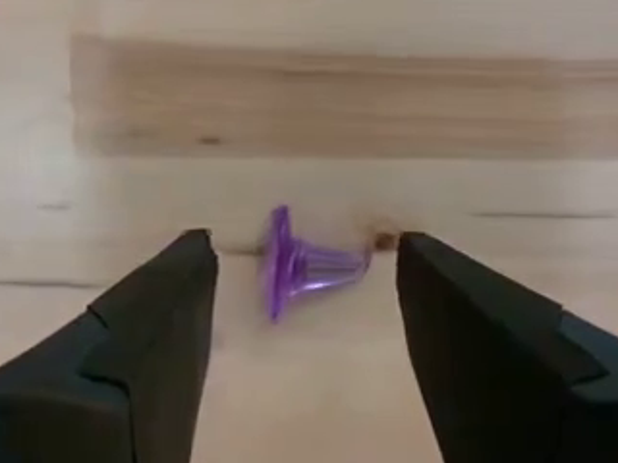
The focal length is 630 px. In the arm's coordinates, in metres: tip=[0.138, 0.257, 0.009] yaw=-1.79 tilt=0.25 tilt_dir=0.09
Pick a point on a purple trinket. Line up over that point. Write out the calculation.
Purple trinket: at (308, 269)
Where the gripper would land: (314, 238)
Error right in the picture ≈ -0.002 m
Error up in the picture ≈ -0.007 m
Picture right, in the arm's axes = (cos(yaw), sin(yaw)) = (cos(-1.79), sin(-1.79)) = (-0.217, -0.976)
Picture up, in the arm's axes = (-sin(yaw), cos(yaw)) = (0.976, -0.217)
Move = error right × picture right + error up × picture up = -0.002 × (-0.217, -0.976) + (-0.007) × (0.976, -0.217) = (-0.006, 0.003) m
Goal = tip + move = (0.138, 0.257) + (-0.006, 0.003) = (0.132, 0.260) m
Length of the move = √((-0.006)² + 0.003²) = 0.007 m
Lined up to begin with (within 0.02 m)? 0.007 < 0.02, so yes
